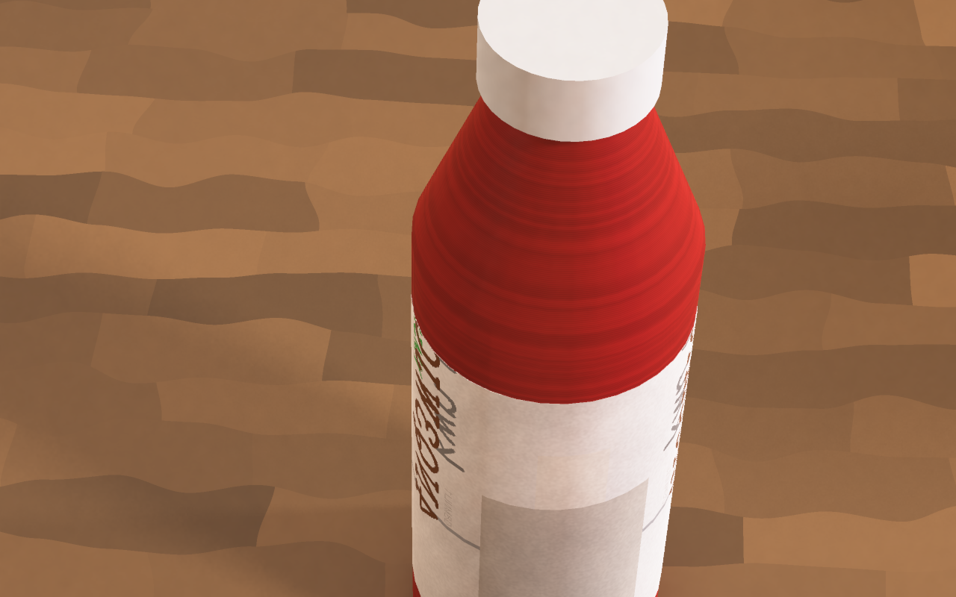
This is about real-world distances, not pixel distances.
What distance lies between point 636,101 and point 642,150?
0.046 feet

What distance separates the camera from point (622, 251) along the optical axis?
0.374 meters

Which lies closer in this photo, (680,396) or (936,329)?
(680,396)

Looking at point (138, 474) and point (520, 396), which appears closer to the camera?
point (520, 396)

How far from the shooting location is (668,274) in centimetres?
38.2

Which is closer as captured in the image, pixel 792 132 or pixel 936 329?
pixel 936 329

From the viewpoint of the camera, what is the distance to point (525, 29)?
35.7cm

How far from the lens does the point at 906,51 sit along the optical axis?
1.959 ft

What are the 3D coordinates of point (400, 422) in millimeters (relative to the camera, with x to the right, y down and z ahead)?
(-17, 28, 511)

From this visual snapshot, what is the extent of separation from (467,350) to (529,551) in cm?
5.3

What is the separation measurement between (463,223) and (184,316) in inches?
6.59

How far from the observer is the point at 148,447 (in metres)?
0.505

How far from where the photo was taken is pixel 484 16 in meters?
0.359

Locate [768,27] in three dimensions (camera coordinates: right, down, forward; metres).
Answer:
(0.077, -0.071, 0.602)

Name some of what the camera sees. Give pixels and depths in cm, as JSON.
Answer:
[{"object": "bottle", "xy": [553, 313], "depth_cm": 37.7}]

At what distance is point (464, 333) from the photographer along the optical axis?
38.6 centimetres

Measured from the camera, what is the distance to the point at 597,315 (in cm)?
37.7

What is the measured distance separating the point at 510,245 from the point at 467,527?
0.243 feet
